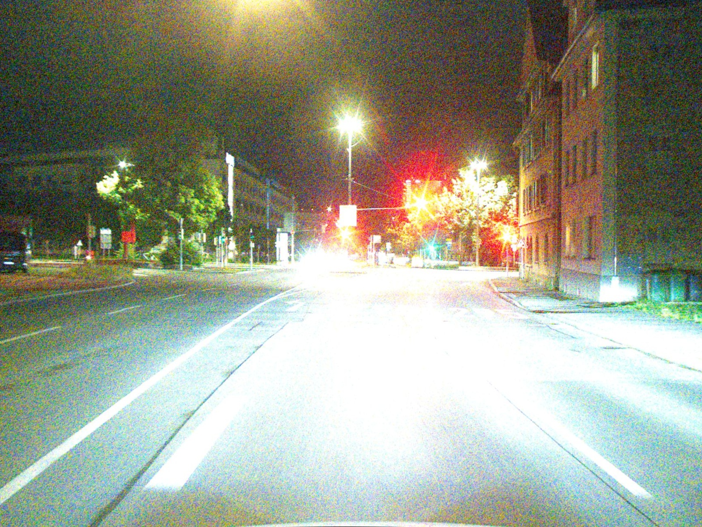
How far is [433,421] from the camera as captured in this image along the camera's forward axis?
6842 millimetres

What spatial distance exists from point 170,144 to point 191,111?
4.91 meters

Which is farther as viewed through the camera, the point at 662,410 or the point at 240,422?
the point at 662,410

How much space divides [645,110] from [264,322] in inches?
662

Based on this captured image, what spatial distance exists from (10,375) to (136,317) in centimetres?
817

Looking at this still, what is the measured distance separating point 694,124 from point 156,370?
22.7 metres

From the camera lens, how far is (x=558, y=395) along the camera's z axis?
841 centimetres

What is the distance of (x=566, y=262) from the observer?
111 feet

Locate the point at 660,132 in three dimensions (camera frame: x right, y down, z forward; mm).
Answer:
(11147, -4498, 25616)

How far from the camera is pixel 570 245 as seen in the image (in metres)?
33.6

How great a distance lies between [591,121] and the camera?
1110 inches

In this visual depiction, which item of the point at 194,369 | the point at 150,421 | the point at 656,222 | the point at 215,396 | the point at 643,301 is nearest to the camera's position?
the point at 150,421

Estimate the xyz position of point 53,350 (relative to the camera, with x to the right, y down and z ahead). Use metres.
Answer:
(-4.60, 1.28, 10.91)

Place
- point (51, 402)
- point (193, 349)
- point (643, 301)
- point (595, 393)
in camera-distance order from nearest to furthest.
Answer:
point (51, 402), point (595, 393), point (193, 349), point (643, 301)

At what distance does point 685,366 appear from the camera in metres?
10.9

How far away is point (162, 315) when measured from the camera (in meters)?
17.8

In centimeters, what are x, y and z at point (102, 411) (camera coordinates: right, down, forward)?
(-242, 138, 690)

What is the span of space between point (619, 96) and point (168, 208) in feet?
156

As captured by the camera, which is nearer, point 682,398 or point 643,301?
point 682,398

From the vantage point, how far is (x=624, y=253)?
2584 cm

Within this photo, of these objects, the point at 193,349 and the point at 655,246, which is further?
the point at 655,246

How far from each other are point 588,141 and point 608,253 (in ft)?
18.2

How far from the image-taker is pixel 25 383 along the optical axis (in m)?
8.19
